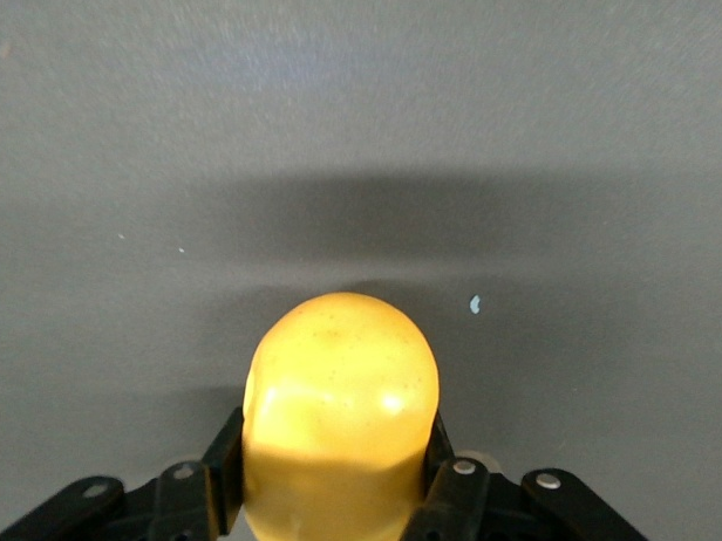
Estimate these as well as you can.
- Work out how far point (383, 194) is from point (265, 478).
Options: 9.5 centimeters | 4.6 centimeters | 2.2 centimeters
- 9.5 centimeters
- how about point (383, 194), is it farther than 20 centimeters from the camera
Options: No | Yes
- No
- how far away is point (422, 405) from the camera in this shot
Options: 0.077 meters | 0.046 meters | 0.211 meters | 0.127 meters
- 0.127 meters
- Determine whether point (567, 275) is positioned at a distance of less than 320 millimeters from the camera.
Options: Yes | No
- Yes
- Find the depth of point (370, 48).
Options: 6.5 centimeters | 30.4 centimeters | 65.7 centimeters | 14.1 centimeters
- 14.1 centimeters
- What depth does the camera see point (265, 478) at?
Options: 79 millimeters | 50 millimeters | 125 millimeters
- 125 millimeters
